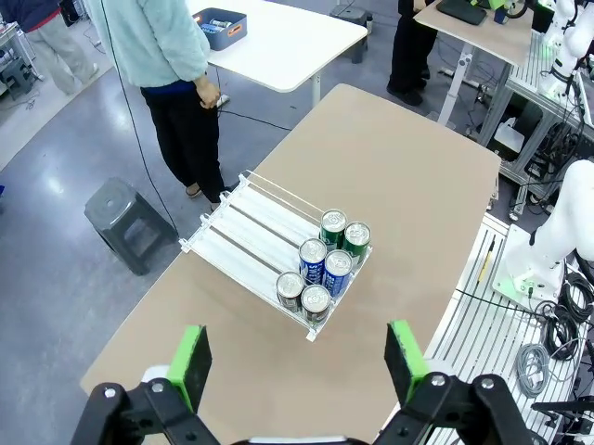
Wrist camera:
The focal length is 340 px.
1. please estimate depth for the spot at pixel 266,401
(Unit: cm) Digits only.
61
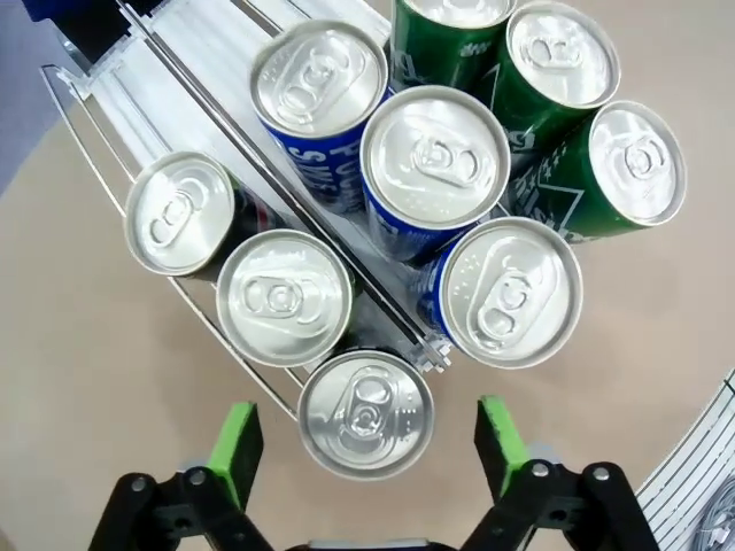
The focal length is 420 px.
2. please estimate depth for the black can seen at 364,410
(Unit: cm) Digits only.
15
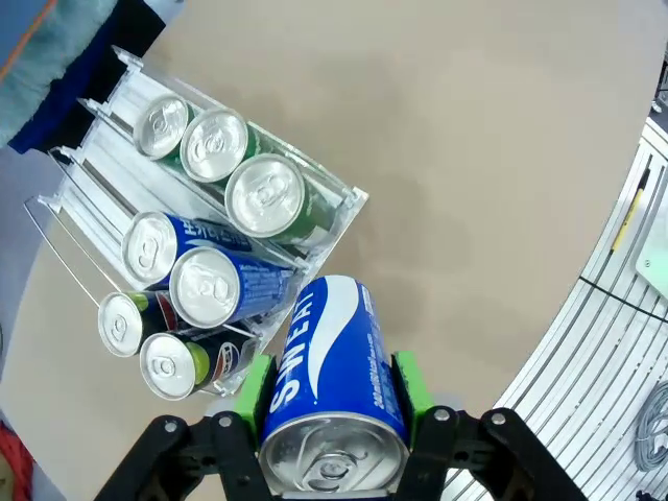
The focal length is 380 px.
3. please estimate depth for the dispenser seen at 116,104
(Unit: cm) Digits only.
42
